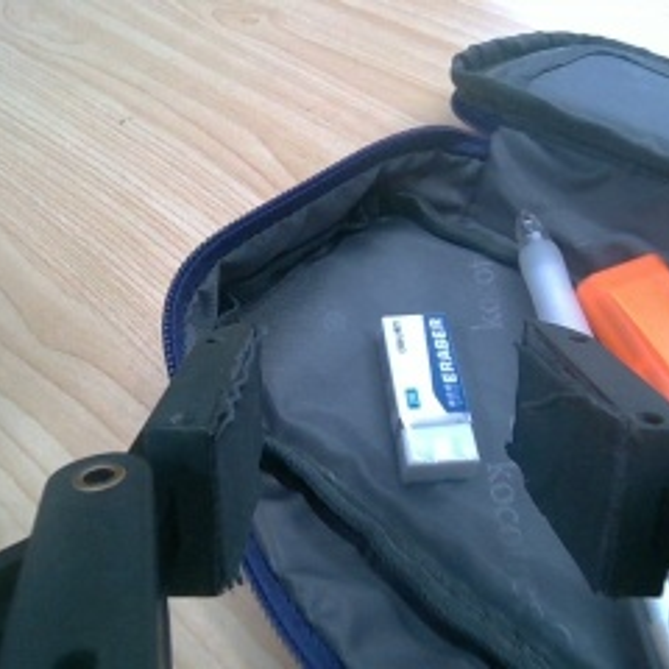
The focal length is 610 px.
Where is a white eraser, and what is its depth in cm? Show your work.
Location: (433, 413)
Edge pixels: (415, 317), (442, 477)
Size in the image = √((442 − 415)² + (477 − 317)²) = 162 px
Real size ≈ 4.2 cm
Distance = focal length × real size / size in the image = 610 × 4.2 / 162 = 15.8 cm
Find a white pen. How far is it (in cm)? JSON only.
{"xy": [542, 263], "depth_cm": 16.4}
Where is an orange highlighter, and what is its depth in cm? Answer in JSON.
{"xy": [653, 327], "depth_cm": 14.5}
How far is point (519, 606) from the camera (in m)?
0.126
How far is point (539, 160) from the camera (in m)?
0.183
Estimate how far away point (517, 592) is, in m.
0.128
